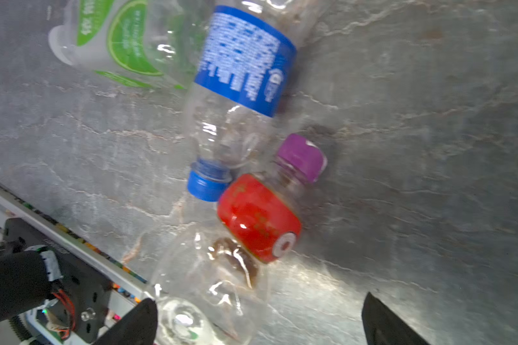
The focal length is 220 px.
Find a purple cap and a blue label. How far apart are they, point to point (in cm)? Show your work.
Purple cap: at (298, 150), depth ≈ 13.5 cm
Blue label: at (248, 54), depth ≈ 12.0 cm
Gap in the image plane ≈ 5.7 cm
Depth gap = 13.5 − 12.0 = 1.5 cm
Distance = √(gap in the image plane² + depth gap²) = √(5.7² + 1.5²) = 5.9 cm
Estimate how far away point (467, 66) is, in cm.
13.1
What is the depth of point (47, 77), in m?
0.276
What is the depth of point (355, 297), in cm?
15.4
